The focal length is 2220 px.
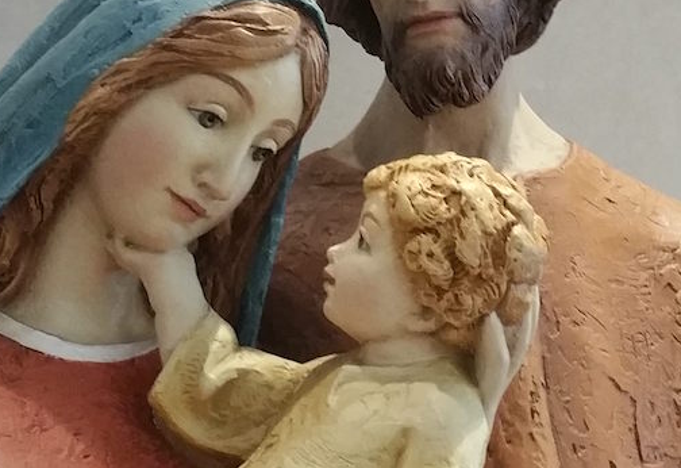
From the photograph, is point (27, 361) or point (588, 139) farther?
point (588, 139)

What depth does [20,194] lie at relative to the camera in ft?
5.36

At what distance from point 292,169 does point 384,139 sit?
11.1 inches

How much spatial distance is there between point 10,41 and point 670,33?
0.83 metres

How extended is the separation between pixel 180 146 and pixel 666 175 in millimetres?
1241

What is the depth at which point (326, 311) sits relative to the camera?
157cm

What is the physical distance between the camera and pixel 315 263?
192 centimetres

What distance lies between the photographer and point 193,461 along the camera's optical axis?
5.36ft

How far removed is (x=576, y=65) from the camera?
2707 mm

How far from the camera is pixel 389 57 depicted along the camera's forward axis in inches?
75.4

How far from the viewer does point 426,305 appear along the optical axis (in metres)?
1.54

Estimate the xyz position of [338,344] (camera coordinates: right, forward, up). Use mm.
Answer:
(-2, 1859, -92)

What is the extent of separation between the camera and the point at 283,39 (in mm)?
1590

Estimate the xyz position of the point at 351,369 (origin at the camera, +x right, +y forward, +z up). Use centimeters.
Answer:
(1, 156, -10)

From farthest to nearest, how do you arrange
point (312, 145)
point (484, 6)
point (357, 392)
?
point (312, 145), point (484, 6), point (357, 392)

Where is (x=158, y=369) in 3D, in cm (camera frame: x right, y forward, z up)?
(-14, 167, -10)

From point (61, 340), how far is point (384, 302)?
260 mm

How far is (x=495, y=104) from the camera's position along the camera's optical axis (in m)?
1.98

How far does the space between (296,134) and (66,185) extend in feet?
0.58

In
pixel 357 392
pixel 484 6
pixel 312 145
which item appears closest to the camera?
pixel 357 392

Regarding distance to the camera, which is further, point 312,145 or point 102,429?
point 312,145

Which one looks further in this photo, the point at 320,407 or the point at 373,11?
the point at 373,11

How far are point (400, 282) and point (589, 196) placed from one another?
18.8 inches
